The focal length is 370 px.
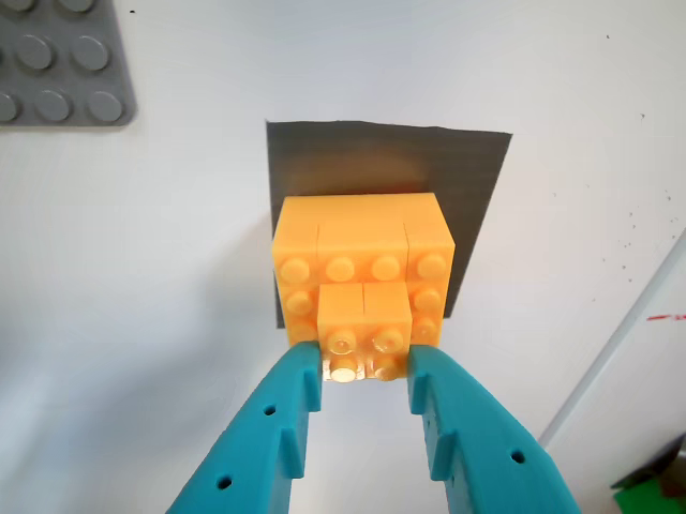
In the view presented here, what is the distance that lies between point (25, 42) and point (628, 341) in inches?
6.59

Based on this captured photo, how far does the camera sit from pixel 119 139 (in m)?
0.065

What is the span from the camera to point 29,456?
0.117 meters

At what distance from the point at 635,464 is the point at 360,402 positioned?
0.171 meters

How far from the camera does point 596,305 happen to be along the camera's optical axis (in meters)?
0.112

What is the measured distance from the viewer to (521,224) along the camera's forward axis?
89 mm

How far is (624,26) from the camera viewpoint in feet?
0.217

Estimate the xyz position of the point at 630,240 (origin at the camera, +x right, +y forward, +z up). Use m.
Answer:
(0.074, 0.098, 0.003)

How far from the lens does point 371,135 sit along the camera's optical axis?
0.071 meters

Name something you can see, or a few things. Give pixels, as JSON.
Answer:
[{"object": "orange brick", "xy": [363, 269]}]

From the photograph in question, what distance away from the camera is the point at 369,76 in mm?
65

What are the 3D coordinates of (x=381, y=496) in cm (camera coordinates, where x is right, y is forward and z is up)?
(1.5, 17.2, -11.1)

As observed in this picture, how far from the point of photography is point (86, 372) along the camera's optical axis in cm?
9.8

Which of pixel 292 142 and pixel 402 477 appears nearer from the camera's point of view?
pixel 292 142

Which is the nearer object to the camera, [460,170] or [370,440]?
[460,170]

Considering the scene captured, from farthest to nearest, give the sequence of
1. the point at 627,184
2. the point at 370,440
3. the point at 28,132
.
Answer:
the point at 370,440 → the point at 627,184 → the point at 28,132

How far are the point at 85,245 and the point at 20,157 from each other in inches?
0.75

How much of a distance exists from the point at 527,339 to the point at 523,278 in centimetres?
2.8
